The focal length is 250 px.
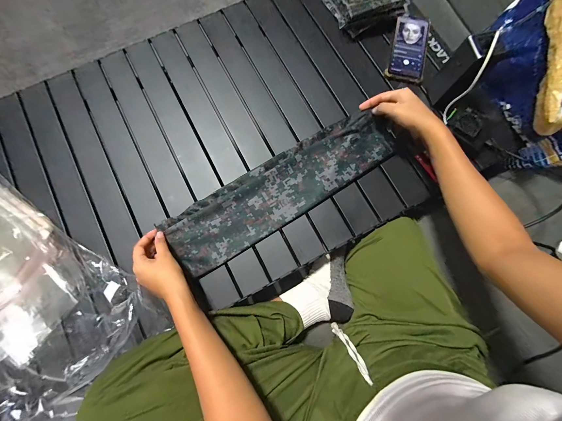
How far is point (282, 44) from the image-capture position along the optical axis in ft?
1.849

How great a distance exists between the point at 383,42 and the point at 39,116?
0.750 meters

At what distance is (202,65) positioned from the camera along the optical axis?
1.816ft

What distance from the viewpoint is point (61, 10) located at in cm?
110.0

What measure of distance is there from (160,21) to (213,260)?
3.892 feet

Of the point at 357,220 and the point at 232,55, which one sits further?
the point at 232,55

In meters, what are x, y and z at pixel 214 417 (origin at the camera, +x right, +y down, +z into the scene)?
(-0.078, 0.242, 0.296)

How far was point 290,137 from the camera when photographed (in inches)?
20.30

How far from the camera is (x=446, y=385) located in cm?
31.6

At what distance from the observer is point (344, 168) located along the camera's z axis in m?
0.488

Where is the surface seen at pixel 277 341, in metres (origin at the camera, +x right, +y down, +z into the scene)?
(-0.006, 0.226, 0.437)

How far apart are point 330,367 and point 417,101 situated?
0.463 meters

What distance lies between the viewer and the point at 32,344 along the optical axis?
1.377 feet

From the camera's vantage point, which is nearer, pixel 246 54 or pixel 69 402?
pixel 69 402

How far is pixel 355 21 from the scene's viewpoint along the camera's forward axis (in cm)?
53.6

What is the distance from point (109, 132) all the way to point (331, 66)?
19.23 inches

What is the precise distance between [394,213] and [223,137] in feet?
1.218

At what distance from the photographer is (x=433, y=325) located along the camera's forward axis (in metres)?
0.410

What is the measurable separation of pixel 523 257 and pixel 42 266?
730 mm

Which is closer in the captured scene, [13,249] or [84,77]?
[13,249]

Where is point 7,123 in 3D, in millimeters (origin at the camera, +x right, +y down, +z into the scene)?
(-560, -179, 519)
